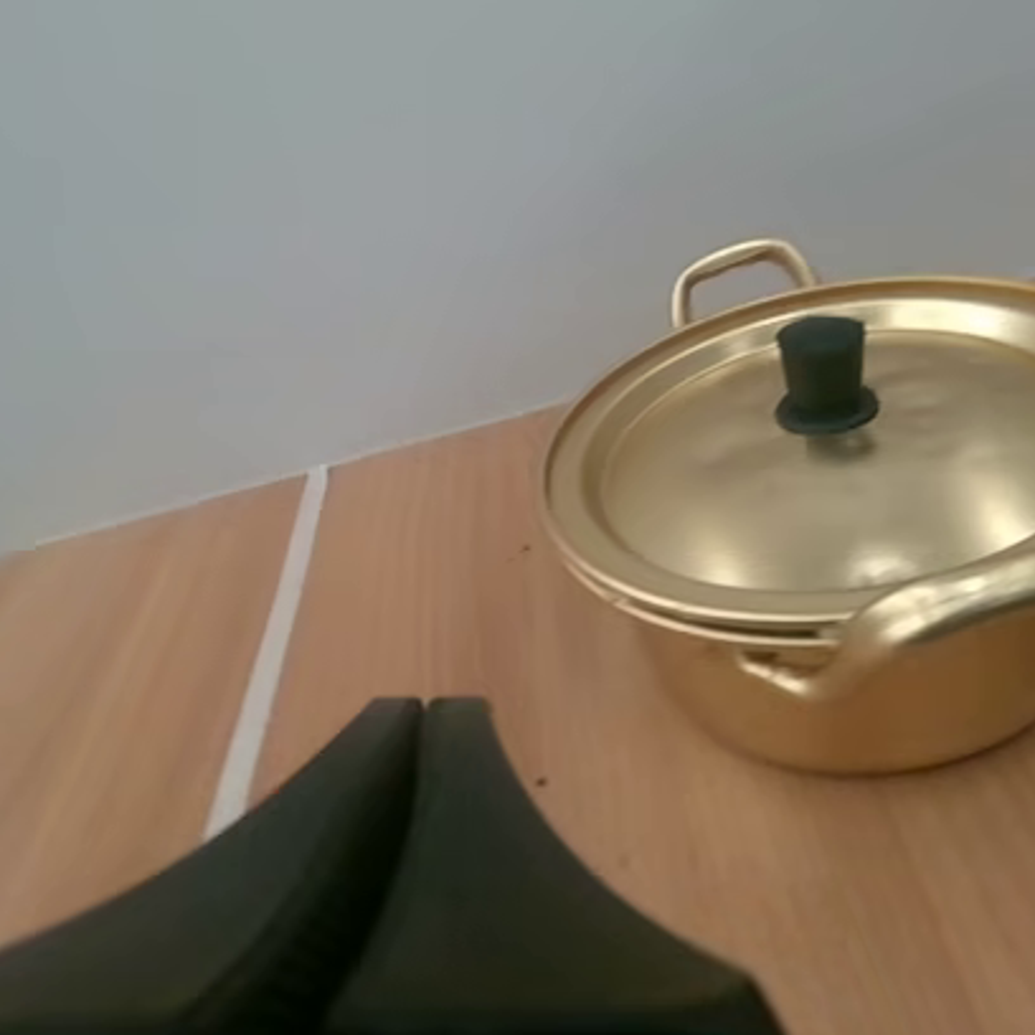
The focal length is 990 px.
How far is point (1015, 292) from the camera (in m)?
0.30
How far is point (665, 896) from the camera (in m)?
0.25
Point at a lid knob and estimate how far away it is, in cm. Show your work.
Location: (823, 374)
Edges: (826, 318), (826, 432)
Span in pixels = 432 - 318 = 114 px
Physical span: about 3.0 cm
Depth = focal length * physical span / span in pixels = 990 * 3.0 / 114 = 26.1 cm
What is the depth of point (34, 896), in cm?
30.8
